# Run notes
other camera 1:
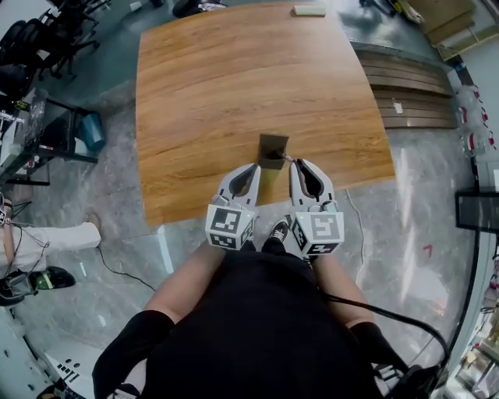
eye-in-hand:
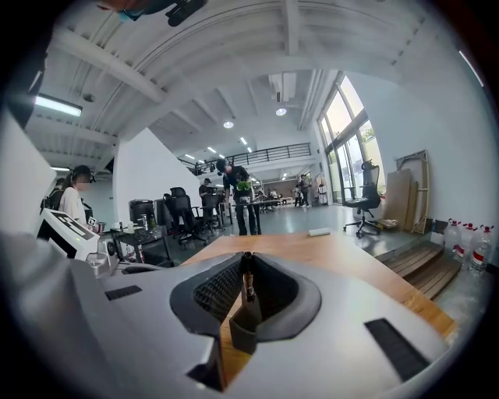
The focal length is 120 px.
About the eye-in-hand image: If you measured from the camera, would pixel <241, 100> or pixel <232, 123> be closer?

pixel <241, 100>

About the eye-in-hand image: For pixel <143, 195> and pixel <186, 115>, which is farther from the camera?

pixel <186, 115>

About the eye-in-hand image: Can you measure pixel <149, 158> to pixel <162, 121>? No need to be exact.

~3.4 m

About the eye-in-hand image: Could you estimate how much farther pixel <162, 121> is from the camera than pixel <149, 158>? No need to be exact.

~1.6 m

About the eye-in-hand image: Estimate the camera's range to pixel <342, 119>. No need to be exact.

~2.9 m

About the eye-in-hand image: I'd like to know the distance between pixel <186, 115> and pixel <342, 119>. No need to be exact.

~6.9 m

